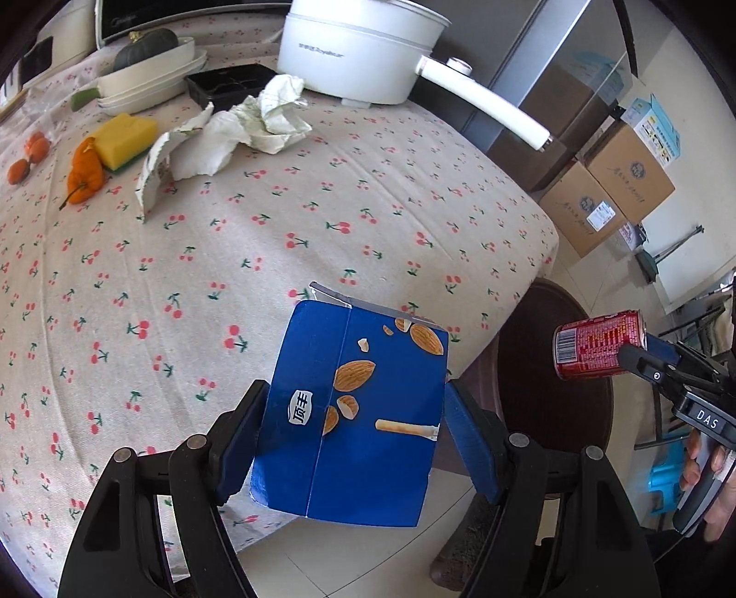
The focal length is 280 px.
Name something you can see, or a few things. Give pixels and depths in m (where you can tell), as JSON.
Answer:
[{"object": "white electric pot", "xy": [363, 50]}, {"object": "squash", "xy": [146, 50]}, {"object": "red can", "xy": [598, 352]}, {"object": "orange pepper", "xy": [85, 172]}, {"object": "torn wrapper", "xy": [229, 137], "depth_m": 0.172}, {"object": "black tray", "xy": [229, 85], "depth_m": 0.228}]

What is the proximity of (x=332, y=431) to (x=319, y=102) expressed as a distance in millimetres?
380

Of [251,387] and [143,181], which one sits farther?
[143,181]

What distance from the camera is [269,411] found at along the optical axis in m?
0.09

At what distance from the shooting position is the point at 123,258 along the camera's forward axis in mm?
145

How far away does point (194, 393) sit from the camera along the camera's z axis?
0.426ft

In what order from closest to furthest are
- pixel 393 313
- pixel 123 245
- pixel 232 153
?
pixel 393 313 < pixel 123 245 < pixel 232 153

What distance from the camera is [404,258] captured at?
19.9 cm

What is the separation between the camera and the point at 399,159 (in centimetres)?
26.9

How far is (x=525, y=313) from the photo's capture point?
0.34 m

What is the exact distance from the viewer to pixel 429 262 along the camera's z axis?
20.4 centimetres

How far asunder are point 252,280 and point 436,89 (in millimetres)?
572

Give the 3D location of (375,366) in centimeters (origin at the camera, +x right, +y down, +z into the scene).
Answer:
(0.6, 2.2, 10.8)

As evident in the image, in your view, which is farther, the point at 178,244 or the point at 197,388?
the point at 178,244

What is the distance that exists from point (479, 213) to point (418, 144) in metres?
0.12

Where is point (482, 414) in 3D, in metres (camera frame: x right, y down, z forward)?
(0.042, 0.036, 0.086)

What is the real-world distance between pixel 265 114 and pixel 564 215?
128.1 cm

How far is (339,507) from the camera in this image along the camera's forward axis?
8.4 centimetres
